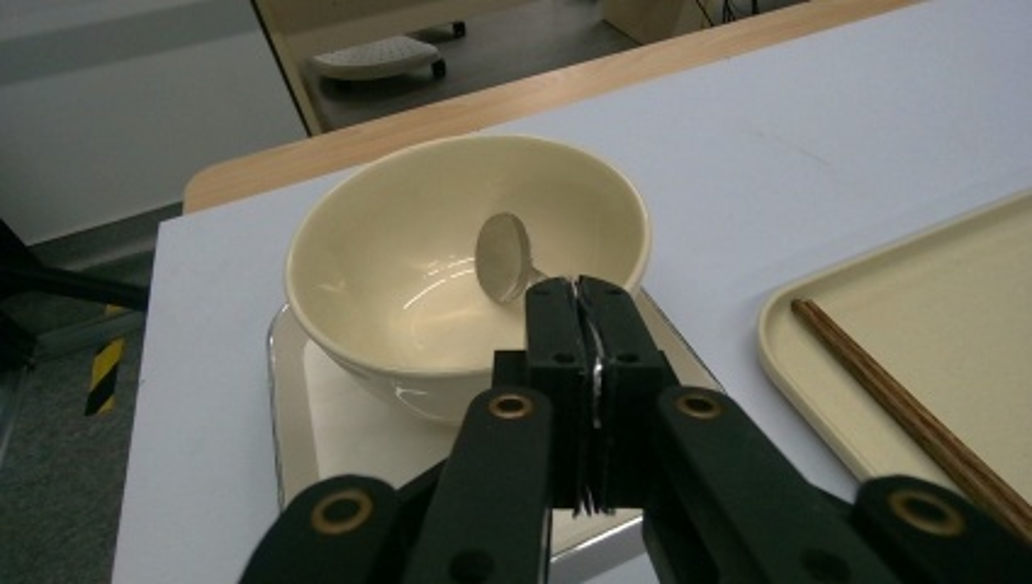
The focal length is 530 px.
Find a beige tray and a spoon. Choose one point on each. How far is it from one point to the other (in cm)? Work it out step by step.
Beige tray: pixel (930, 300), depth ≈ 22.0 cm
Spoon: pixel (507, 273), depth ≈ 22.2 cm
Offset in the image plane ≈ 17.8 cm
Depth offset = 22.2 - 22.0 = 0.2 cm
Distance = √(offset in the image plane² + depth offset²) = √(17.8² + 0.2²) = 17.8 cm
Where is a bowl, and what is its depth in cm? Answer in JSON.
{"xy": [395, 310], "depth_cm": 22.2}
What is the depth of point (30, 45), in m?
0.986
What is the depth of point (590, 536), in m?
0.164
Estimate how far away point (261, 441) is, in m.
0.206
